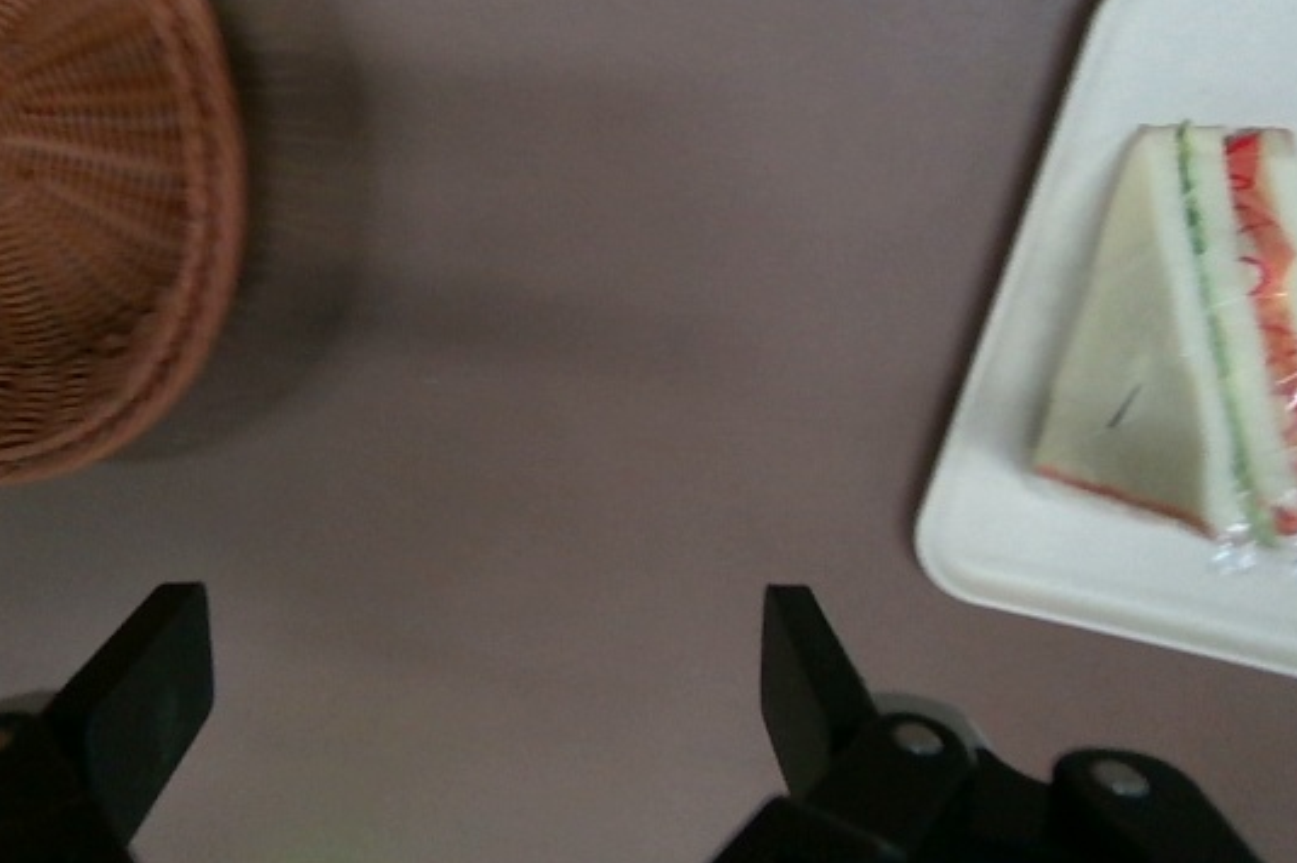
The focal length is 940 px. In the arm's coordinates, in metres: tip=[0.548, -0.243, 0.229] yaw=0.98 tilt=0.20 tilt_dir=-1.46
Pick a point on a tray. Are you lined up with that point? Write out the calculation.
Tray: at (1213, 32)
Going straight down, the gripper lands at: (616, 266)
Offset right in the image ~ 0.204 m
Offset up in the image ~ 0.091 m
Image right, in the arm's axes = (cos(yaw), sin(yaw)) = (cos(0.98), sin(0.98)) = (0.557, 0.830)
Image up, in the arm's axes = (-sin(yaw), cos(yaw)) = (-0.830, 0.557)
Move = offset right * image right + offset up * image up = 0.204 * (0.557, 0.830) + 0.091 * (-0.830, 0.557) = (0.038, 0.220) m
Target = tip + move = (0.548, -0.243) + (0.038, 0.220) = (0.586, -0.023) m
Length of the move = sqrt(0.038**2 + 0.220**2) = 0.223 m
Lined up (within 0.02 m)? 0.223 >= 0.02, so no
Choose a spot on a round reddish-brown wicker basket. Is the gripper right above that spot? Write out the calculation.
Round reddish-brown wicker basket: at (15, 163)
Going straight down, the gripper lands at: (616, 266)
Offset right in the image ~ -0.246 m
Offset up in the image ~ 0.041 m
Image right, in the arm's axes = (cos(yaw), sin(yaw)) = (cos(0.98), sin(0.98)) = (0.557, 0.830)
Image up, in the arm's axes = (-sin(yaw), cos(yaw)) = (-0.830, 0.557)
Move = offset right * image right + offset up * image up = -0.246 * (0.557, 0.830) + 0.041 * (-0.830, 0.557) = (-0.171, -0.181) m
Target = tip + move = (0.548, -0.243) + (-0.171, -0.181) = (0.377, -0.424) m
Length of the move = sqrt((-0.171)**2 + (-0.181)**2) = 0.249 m
Lined up (within 0.02 m)? 0.249 >= 0.02, so no
